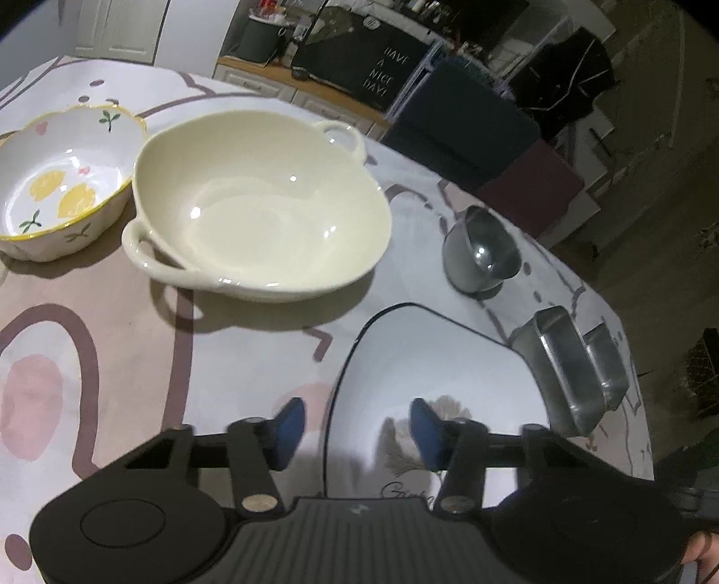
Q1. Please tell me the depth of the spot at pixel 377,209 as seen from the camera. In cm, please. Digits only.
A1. 24.2

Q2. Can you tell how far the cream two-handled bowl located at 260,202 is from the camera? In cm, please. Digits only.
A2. 25.6

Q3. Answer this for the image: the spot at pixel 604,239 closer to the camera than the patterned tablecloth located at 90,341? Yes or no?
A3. No.

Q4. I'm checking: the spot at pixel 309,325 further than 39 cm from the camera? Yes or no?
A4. No.

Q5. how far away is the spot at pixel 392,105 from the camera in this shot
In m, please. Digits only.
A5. 1.587

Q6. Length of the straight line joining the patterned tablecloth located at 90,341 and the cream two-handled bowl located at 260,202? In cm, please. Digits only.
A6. 17.2

